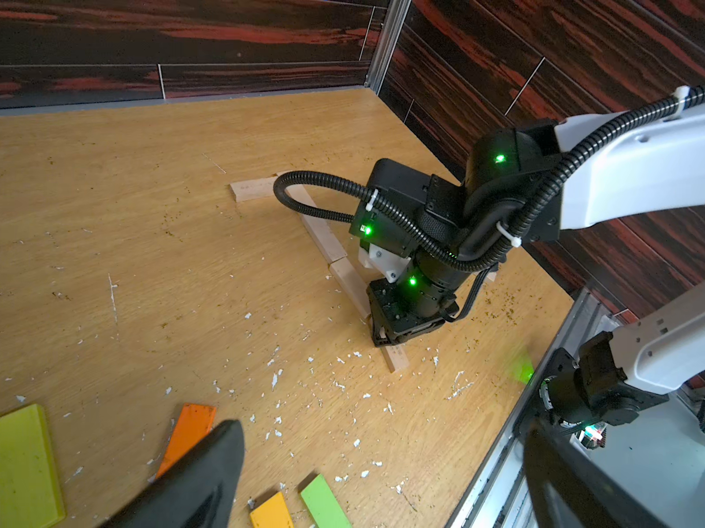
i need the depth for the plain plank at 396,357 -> 15.3 inches
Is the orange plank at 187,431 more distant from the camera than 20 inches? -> no
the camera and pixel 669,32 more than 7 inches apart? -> yes
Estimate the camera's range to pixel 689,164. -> 6.1 inches
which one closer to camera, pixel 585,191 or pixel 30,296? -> pixel 585,191
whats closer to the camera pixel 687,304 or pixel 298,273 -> pixel 687,304
